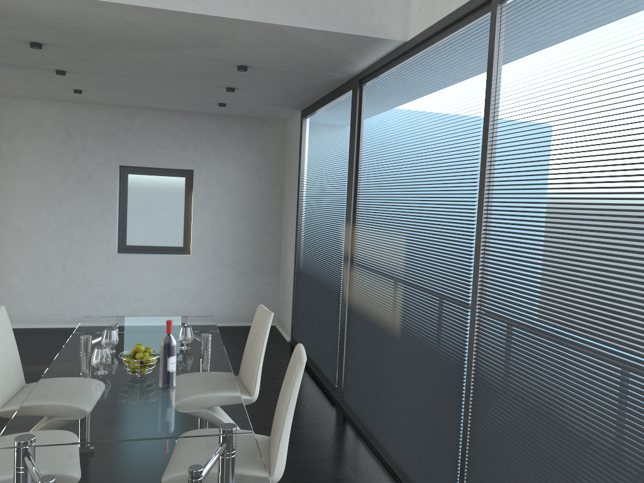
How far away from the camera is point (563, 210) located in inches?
81.6

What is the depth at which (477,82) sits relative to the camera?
273cm

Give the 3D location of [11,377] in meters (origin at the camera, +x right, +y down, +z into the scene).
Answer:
(-1.77, 0.78, 3.18)

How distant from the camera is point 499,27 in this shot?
252cm

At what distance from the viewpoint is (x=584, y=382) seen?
1941 millimetres

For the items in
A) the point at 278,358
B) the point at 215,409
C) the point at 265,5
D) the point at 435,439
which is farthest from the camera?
the point at 278,358

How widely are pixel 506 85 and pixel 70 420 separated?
2314 mm

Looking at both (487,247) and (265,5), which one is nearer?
(487,247)

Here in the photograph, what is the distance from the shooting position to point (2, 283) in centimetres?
656

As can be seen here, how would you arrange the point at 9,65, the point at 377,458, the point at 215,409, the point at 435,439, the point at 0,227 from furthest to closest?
the point at 0,227 → the point at 9,65 → the point at 377,458 → the point at 435,439 → the point at 215,409

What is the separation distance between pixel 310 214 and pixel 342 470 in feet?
9.75

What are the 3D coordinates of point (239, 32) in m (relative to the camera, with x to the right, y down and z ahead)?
(-0.52, -1.31, 3.50)

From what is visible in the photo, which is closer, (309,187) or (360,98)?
(360,98)

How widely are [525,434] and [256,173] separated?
551 centimetres

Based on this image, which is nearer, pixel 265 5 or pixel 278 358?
pixel 265 5

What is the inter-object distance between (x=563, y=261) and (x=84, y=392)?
7.02 feet

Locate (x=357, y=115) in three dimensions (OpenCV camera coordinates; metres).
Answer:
(0.28, -1.01, 4.46)

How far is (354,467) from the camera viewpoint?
3530mm

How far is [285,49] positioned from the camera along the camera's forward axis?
152 inches

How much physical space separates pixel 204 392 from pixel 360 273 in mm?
1949

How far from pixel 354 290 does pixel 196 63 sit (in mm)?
2172

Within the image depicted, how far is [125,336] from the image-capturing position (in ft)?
11.8

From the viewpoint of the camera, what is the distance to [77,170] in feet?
21.9
